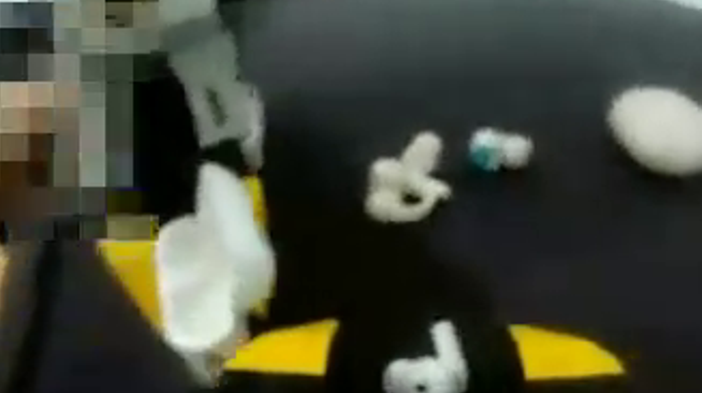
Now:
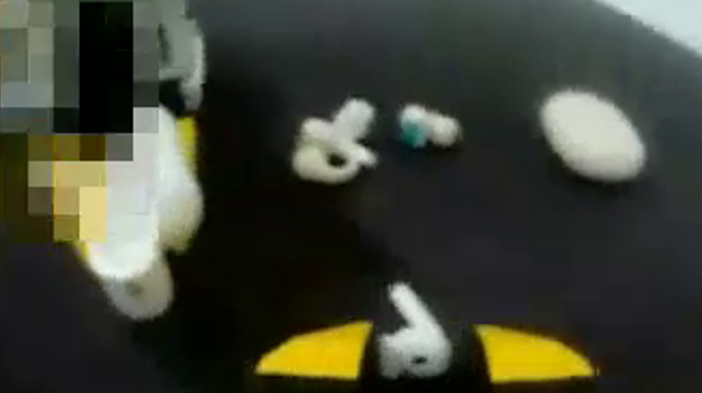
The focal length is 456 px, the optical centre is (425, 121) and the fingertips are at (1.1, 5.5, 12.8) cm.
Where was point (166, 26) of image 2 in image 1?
[216, 90]
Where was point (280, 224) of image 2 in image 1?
[359, 270]
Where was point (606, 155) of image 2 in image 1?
[681, 149]
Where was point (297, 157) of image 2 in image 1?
[370, 201]
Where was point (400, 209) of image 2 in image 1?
[481, 238]
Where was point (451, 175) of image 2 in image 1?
[529, 195]
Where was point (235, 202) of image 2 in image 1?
[309, 255]
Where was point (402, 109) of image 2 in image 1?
[471, 136]
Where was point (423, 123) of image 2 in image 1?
[494, 147]
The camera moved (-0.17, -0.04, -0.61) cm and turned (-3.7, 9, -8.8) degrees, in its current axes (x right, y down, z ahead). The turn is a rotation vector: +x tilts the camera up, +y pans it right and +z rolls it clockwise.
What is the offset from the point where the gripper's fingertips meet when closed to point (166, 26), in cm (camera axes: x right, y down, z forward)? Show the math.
Match in image 1: (216, 90)
Lens distortion: too large to triangulate
Estimated depth ≈ 17.2 cm
Right of the camera ≈ -11.2 cm
Down from the camera ≈ -4.1 cm
Offset = (right, down, depth) - fingertips = (-11.2, -4.1, 17.2) - (1.1, 5.5, 12.8) = (-12.3, -9.6, 4.4) cm
Is that point where the fingertips would close? no
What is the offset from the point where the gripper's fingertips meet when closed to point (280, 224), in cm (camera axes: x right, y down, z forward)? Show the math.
Match in image 1: (359, 270)
Lens distortion: too large to triangulate
Estimated depth ≈ 16.2 cm
Right of the camera ≈ -5.4 cm
Down from the camera ≈ 3.9 cm
Offset = (right, down, depth) - fingertips = (-5.4, 3.9, 16.2) - (1.1, 5.5, 12.8) = (-6.5, -1.6, 3.4) cm
Is that point where the fingertips would close? no
